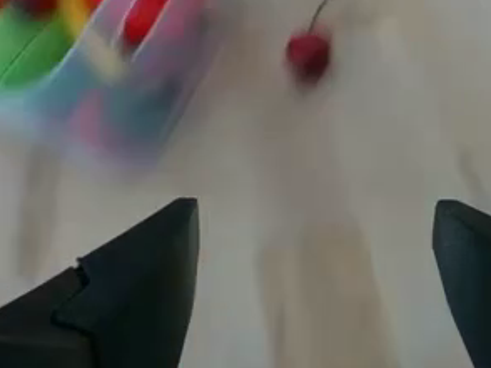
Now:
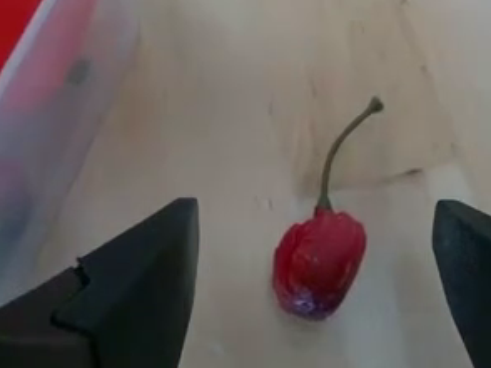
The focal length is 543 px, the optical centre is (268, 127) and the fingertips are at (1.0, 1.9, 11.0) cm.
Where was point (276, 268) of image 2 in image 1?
[286, 57]
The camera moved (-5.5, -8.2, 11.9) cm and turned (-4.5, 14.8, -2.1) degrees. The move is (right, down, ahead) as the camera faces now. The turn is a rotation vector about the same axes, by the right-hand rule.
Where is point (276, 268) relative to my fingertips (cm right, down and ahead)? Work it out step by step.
Same point in image 1: (286, 57)
Lens distortion: small
With the camera's turn undone = (286, 57) rotated by (4.5, -14.8, 2.1) degrees = (146, 9)
Shift in y = 9 - 268 = -259 px
Pixels from centre = 9 - 127 = -118 px
Depth = (focal length · move down - pixels from centre · move ahead) / shift = (543 · (-8.2) - (-118) · 11.9) / (-259) = (-4452.6 - (-1404.2)) / (-259) = -3048.4 / (-259) = 11.8 cm
Right of the camera = (x - centre x) · depth / focal length = (276 - 268) · 11.8 / 543 = 0.2 cm
Down from the camera = (y - centre y) · depth / focal length = (268 - 127) · 11.8 / 543 = 3.1 cm
Offset = (right, down, depth) - fingertips = (0.2, 3.1, 11.8) - (1.0, 1.9, 11.0) = (-0.8, 1.2, 0.8) cm
Between the fingers? maybe
